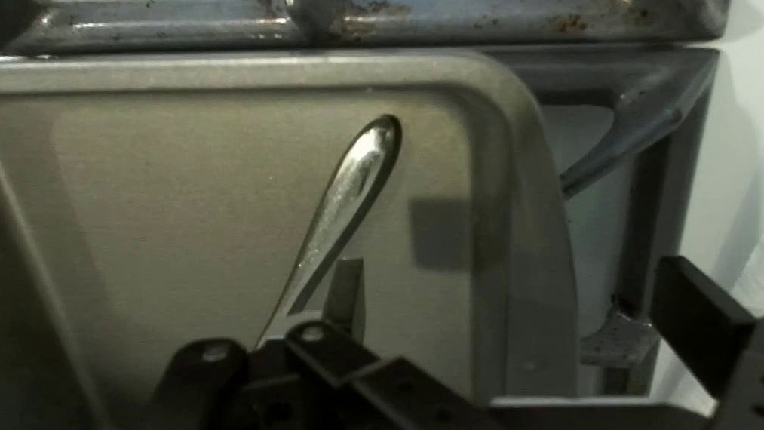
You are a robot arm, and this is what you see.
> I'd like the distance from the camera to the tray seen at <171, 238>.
approximately 21.1 cm
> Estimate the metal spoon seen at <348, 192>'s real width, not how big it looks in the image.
approximately 1.5 cm
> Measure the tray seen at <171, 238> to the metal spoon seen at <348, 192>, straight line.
approximately 7.6 cm
